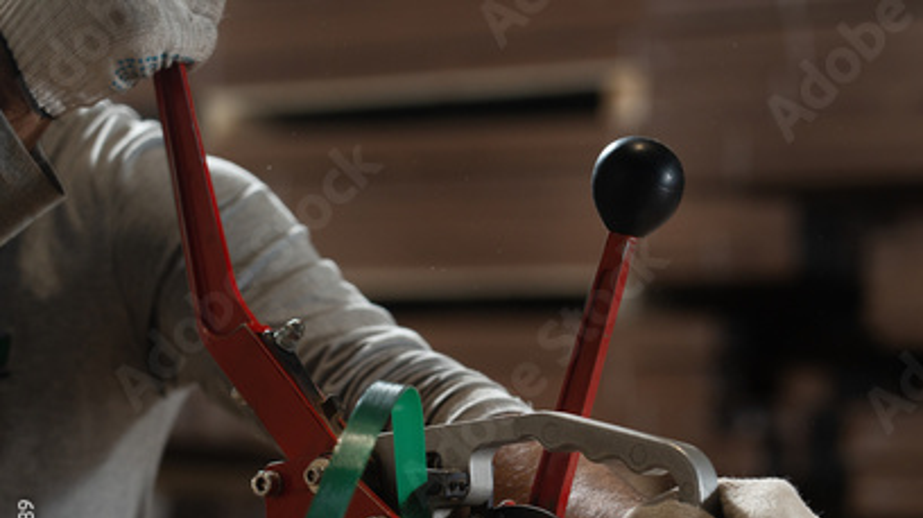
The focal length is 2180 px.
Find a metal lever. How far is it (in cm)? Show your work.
Position in the image: (627, 218)
Endpoints: (546, 507), (650, 141)
Size in the image = √((650 − 546)² + (507 − 141)²) = 380 px
True size ≈ 21.5 cm
Distance = focal length × true size ÷ size in the image = 2180 × 21.5 ÷ 380 = 123.3 cm
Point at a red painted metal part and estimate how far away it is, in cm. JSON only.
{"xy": [254, 351], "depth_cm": 126.1}
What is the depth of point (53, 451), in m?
1.693
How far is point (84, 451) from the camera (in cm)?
171.3
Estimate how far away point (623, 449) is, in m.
1.158
